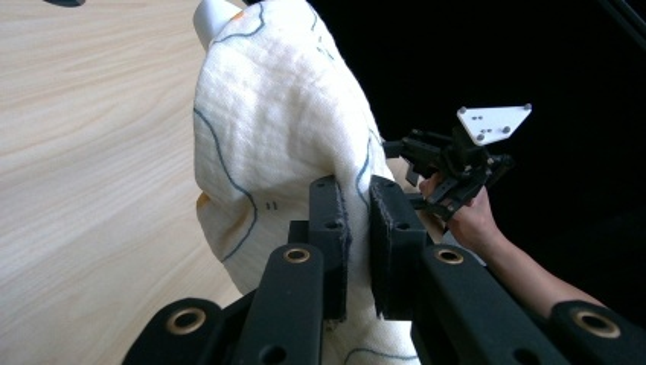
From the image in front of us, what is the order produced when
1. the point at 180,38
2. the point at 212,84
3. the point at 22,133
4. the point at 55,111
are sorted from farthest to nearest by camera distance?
the point at 180,38 > the point at 55,111 > the point at 22,133 > the point at 212,84

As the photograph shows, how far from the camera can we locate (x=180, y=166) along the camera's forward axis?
30.6 centimetres

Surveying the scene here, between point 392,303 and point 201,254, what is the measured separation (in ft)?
0.744

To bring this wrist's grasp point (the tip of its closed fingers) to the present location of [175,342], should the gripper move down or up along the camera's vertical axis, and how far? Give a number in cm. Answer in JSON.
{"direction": "down", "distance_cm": 1.8}

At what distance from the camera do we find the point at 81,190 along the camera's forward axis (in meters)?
0.247

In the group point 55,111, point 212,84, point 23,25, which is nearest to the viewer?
point 212,84

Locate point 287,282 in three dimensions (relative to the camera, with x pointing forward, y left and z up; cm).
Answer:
(6.2, 0.7, -1.9)

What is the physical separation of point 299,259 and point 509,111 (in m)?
0.367

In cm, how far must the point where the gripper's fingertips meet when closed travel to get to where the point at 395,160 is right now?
42.1

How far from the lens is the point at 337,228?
0.258 ft

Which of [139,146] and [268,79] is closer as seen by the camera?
[268,79]

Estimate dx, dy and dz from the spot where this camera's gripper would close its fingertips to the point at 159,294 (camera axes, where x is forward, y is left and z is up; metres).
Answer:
(0.126, 0.129, -0.074)

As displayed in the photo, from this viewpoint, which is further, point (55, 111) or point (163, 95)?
point (163, 95)

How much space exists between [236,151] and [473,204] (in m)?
0.390

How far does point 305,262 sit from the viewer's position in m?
0.068

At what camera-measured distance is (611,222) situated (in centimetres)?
116.0

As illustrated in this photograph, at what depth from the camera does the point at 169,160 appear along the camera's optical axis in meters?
0.303

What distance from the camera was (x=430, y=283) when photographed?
2.64 inches

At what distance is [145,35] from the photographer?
367mm

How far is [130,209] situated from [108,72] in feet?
0.486

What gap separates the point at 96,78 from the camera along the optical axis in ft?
0.996

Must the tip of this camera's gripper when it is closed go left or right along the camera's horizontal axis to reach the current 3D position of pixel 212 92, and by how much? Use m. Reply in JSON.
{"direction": "left", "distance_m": 0.044}

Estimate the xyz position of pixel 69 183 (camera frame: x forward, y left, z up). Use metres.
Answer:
(0.245, 0.190, 0.000)

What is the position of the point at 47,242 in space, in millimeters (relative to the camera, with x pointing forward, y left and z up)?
(219, 184, -40)

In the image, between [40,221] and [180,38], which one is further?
[180,38]

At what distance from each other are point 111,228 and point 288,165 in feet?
0.671

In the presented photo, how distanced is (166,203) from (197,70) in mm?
182
